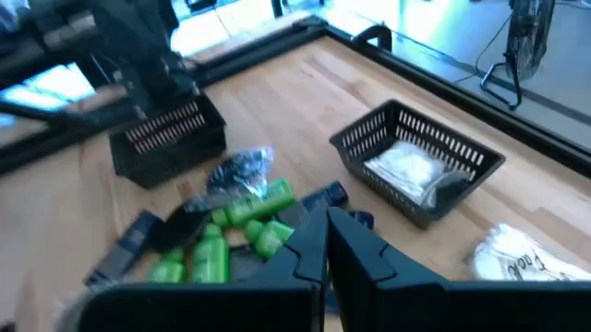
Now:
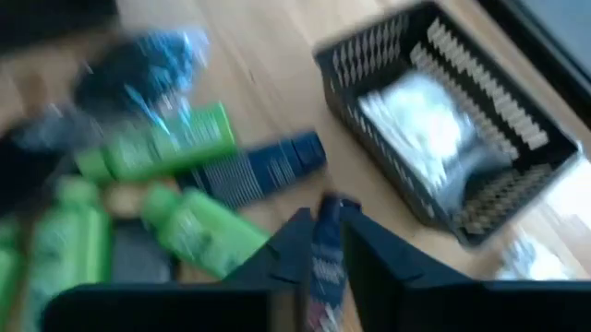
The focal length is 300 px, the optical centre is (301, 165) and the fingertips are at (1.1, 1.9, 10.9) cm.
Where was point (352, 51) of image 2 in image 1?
[353, 136]
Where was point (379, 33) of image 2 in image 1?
[367, 124]
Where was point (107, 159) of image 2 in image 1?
[226, 212]
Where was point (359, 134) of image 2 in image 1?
[366, 179]
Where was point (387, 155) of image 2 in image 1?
[384, 186]
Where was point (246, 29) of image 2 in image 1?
[294, 140]
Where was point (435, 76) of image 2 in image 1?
[412, 141]
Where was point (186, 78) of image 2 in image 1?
[263, 168]
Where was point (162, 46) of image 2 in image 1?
[250, 156]
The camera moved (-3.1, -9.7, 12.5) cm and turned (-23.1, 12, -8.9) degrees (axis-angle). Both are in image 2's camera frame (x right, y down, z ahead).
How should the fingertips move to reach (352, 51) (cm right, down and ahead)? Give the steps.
In image 1: (353, 136)
Lens distortion: small
With the camera's turn undone = (353, 136) rotated by (23.1, -12, 8.9) degrees = (306, 8)
Parallax in x = 306 - 352 = -46 px
Pixels from centre = 306 - 301 = 5 px
Depth = (focal length * move right - pixels from centre * move ahead) / parallax = (300 * (-3.1) - 5 * 12.5) / (-46) = (-930 - 62.5) / (-46) = -992.5 / (-46) = 21.6 cm
Right of the camera = (x - centre x) * depth / focal length = (352 - 301) * 21.6 / 300 = 3.7 cm
Down from the camera = (y - centre y) * depth / focal length = (51 - 165) * 21.6 / 300 = -8.2 cm
From the fingertips = (right, down, depth) - fingertips = (3.7, -8.2, 21.6) - (1.1, 1.9, 10.9) = (2.6, -10.1, 10.7) cm
Would closing now pinch that exact spot? no
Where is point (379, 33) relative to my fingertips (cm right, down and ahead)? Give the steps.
In image 1: (367, 124)
Lens distortion: small
With the camera's turn undone = (367, 124) rotated by (23.1, -12, 8.9) degrees = (324, -3)
Parallax in x = 324 - 379 = -55 px
Pixels from centre = 324 - 301 = 23 px
Depth = (focal length * move right - pixels from centre * move ahead) / parallax = (300 * (-3.1) - 23 * 12.5) / (-55) = (-930 - 287.5) / (-55) = -1217.5 / (-55) = 22.1 cm
Right of the camera = (x - centre x) * depth / focal length = (379 - 301) * 22.1 / 300 = 5.7 cm
Down from the camera = (y - centre y) * depth / focal length = (33 - 165) * 22.1 / 300 = -9.7 cm
From the fingertips = (right, down, depth) - fingertips = (5.7, -9.7, 22.1) - (1.1, 1.9, 10.9) = (4.6, -11.6, 11.2) cm
Would closing now pinch that exact spot? no
